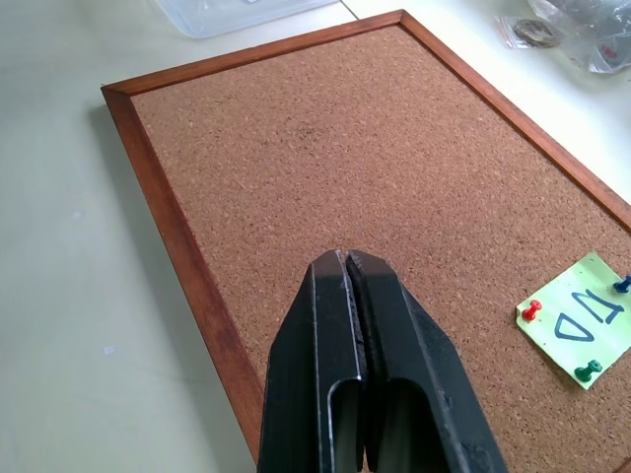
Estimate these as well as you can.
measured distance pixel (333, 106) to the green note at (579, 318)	8.5 in.
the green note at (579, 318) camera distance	8.6 in.
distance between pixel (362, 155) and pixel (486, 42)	7.9 in.
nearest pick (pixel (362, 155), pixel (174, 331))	Pixel (174, 331).
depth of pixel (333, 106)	11.7 in.
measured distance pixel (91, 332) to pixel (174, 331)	1.6 in.
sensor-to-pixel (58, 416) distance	6.7 in.
